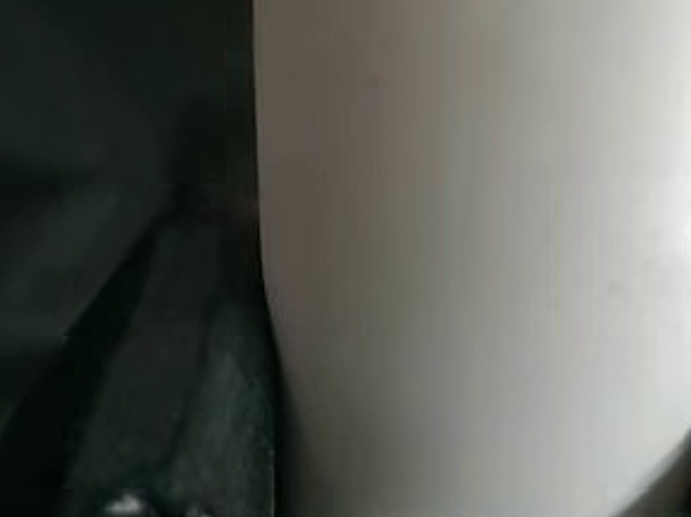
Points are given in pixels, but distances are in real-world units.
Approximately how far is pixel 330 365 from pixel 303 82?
0.020 m

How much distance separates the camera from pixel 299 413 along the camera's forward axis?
7.2cm

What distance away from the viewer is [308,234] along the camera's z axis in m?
0.064

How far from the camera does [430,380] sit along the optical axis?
0.208ft

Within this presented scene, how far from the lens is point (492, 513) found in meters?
0.069

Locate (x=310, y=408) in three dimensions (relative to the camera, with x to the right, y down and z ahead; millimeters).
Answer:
(-2, 10, 71)

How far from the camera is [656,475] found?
0.229ft

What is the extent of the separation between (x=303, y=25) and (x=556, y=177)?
0.058 ft

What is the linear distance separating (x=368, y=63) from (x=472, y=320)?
1.7 cm

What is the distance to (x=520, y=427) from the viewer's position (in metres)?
0.064

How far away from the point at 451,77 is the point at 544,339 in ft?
0.058

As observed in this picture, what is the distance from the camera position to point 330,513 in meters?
0.075

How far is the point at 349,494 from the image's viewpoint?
0.073 m

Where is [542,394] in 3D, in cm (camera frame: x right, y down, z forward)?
(1.3, 0.8, 6.3)

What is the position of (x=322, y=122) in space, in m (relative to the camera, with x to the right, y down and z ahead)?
(-0.001, -0.008, 0.060)

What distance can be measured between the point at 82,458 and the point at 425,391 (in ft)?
0.070

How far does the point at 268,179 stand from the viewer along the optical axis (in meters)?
0.067
